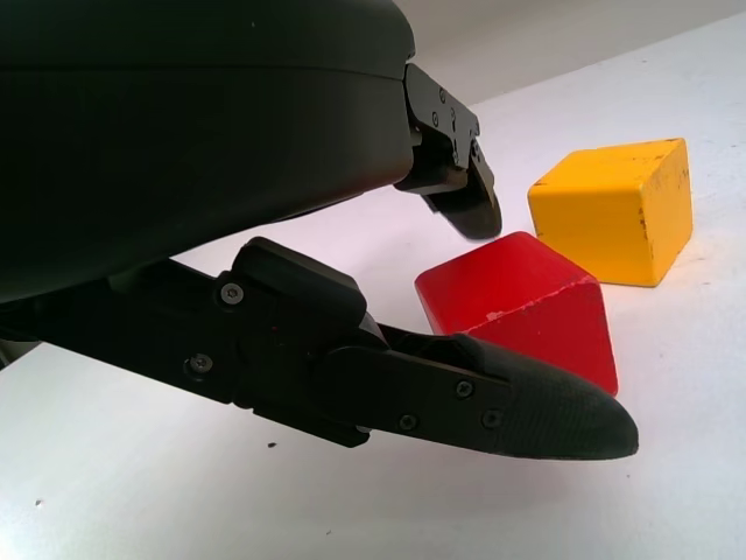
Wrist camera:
1. Give me the range from the camera to the yellow block. Measure in centimeters.
~16.7 centimeters
2. Teleop here, how wide is the yellow block so I can set the jaws? Measure in centimeters.
~6.5 centimeters
